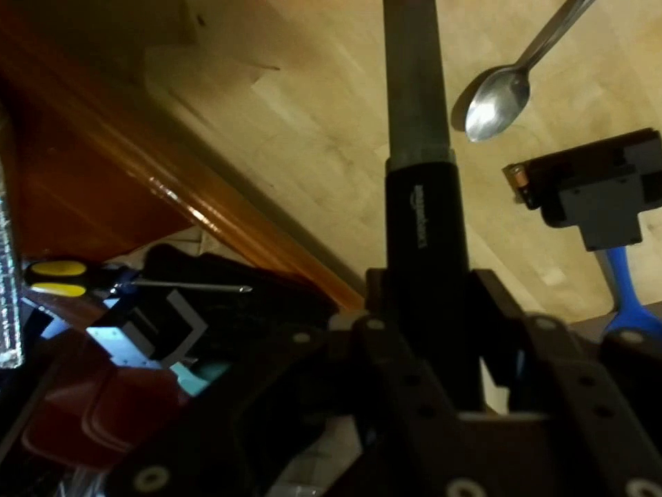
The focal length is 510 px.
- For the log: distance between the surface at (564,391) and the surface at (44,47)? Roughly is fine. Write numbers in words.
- thirty-four centimetres
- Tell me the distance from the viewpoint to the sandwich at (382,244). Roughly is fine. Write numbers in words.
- no sandwich visible
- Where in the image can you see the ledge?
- (87,197)
